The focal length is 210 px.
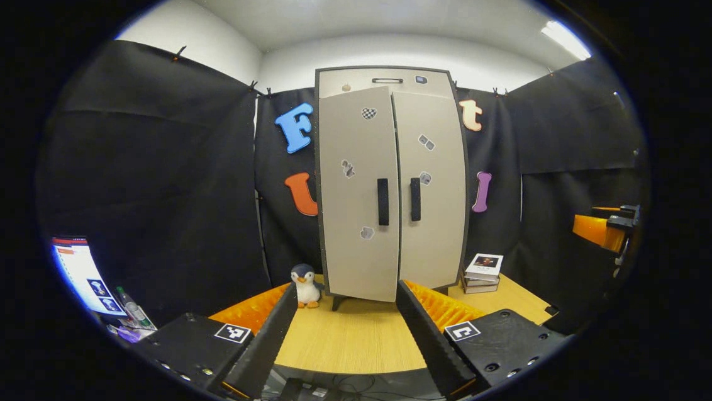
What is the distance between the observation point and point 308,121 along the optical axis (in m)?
1.142

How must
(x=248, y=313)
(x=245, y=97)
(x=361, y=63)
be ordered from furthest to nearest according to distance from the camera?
(x=361, y=63) > (x=245, y=97) > (x=248, y=313)

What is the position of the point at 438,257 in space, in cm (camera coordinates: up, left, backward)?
(-21.3, -27.2, -59.6)

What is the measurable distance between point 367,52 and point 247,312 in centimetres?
213.2

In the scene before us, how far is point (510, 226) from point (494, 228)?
0.154m

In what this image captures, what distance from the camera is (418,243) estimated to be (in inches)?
22.85

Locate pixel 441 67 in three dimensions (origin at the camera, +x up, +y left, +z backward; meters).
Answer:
(1.415, -0.827, -1.370)

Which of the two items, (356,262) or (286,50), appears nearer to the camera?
(356,262)

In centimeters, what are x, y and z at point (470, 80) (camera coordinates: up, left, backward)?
(126.4, -110.5, -134.3)

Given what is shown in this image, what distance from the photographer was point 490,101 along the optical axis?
0.969 meters

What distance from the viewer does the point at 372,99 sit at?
0.512 metres

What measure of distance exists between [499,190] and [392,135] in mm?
946

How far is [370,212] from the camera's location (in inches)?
21.87

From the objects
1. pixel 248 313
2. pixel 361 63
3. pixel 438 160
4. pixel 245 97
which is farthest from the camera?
pixel 361 63

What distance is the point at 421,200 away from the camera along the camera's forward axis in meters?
0.564

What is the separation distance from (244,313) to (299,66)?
82.65 inches

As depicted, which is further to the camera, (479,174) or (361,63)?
(361,63)

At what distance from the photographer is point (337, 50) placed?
4.674 ft

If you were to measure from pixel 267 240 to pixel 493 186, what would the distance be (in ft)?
4.866

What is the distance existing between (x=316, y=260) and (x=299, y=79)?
1.728m

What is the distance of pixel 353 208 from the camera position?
22.46 inches

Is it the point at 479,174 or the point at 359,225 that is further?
the point at 479,174

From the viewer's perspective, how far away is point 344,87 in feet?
1.996
